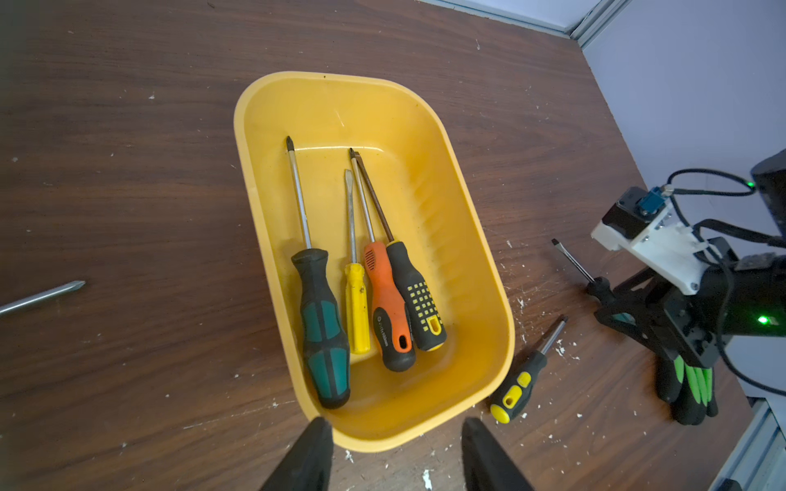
* **gap fingertips the orange-handled screwdriver near 388,306 (millimetres):** 125
* **gap fingertips the storage box near 446,203 (millimetres):** 191
